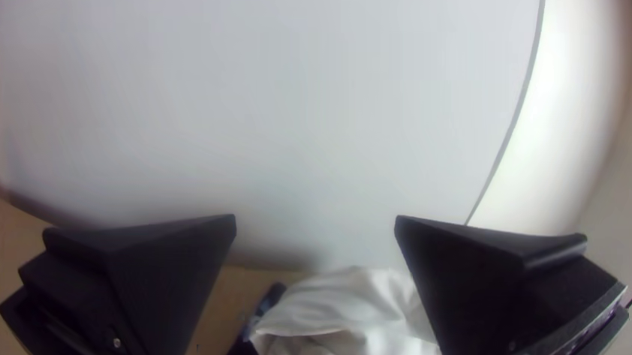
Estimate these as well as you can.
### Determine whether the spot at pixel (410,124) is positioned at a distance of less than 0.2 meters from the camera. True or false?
False

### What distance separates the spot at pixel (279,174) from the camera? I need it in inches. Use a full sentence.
The camera sees the spot at pixel (279,174) at a depth of 18.6 inches.

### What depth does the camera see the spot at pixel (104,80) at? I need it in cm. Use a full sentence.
From the viewpoint of this photo, the spot at pixel (104,80) is 32.9 centimeters away.

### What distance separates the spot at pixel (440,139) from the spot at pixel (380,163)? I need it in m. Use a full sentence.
The vector from the spot at pixel (440,139) to the spot at pixel (380,163) has a length of 0.135 meters.

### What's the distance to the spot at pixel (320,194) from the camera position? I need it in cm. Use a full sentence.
In this image, the depth of the spot at pixel (320,194) is roughly 50.8 centimeters.

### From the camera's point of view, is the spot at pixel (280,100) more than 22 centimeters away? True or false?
True

